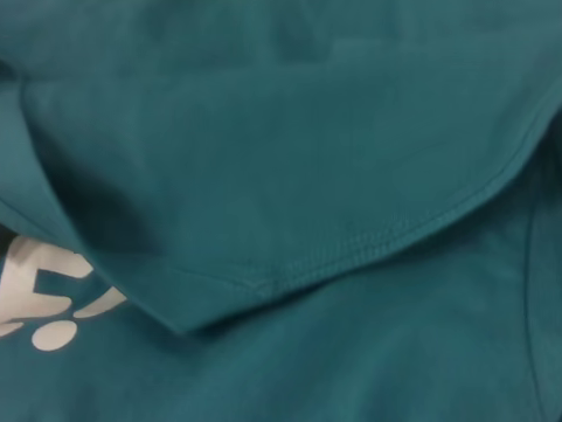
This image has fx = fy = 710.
By my estimate, the point at (x=517, y=74) is 263 mm from the camera.
In the real scene, the point at (x=510, y=164) and the point at (x=556, y=265) are separated by 38 mm, point to point.
Measured from the camera, the point at (x=418, y=178) is 254 mm away.
Measured from the camera, the point at (x=556, y=265) is 236 mm away.
From where the picture was taken, the point at (x=7, y=232) is about 275 mm away.
The camera is separated from the point at (x=340, y=360) by 229 mm.
